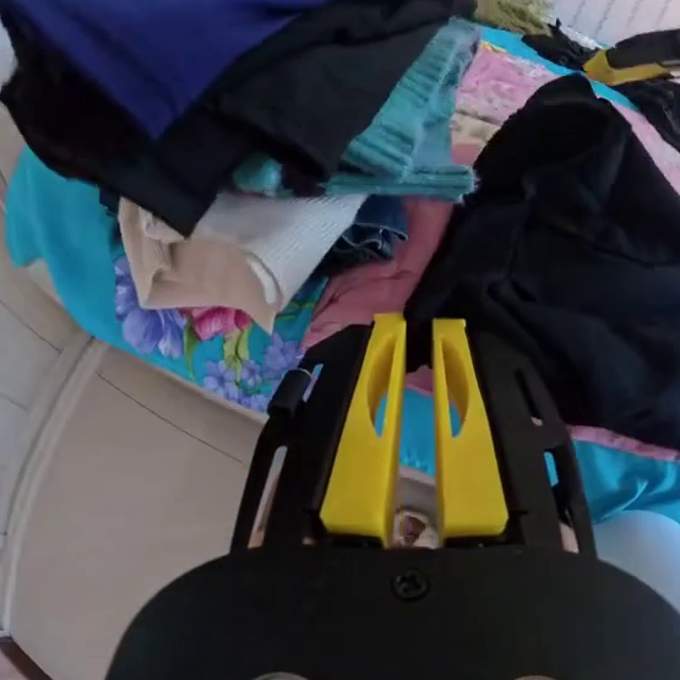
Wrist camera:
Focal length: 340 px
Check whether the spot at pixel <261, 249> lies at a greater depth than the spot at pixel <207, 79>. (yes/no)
Yes.
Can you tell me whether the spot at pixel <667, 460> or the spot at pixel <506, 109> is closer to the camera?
The spot at pixel <667, 460>.
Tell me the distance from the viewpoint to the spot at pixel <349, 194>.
20.4 cm.
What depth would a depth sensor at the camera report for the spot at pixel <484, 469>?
6.7 cm.
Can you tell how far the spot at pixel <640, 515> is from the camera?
22.3 cm.
